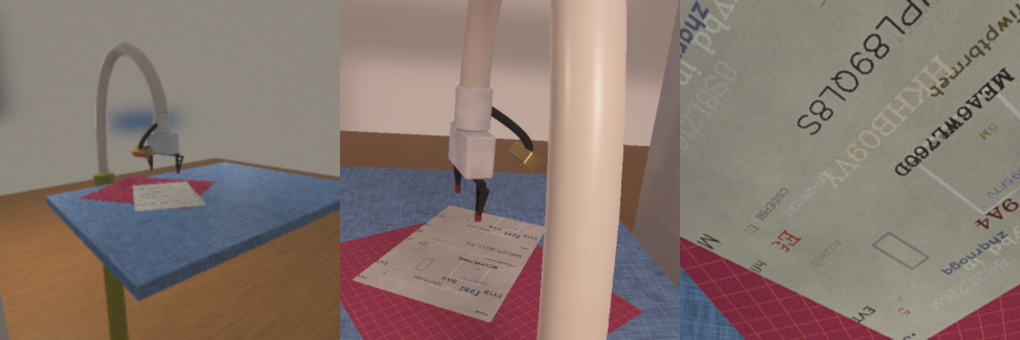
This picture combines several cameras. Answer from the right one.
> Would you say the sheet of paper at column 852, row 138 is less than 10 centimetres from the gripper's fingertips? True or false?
true
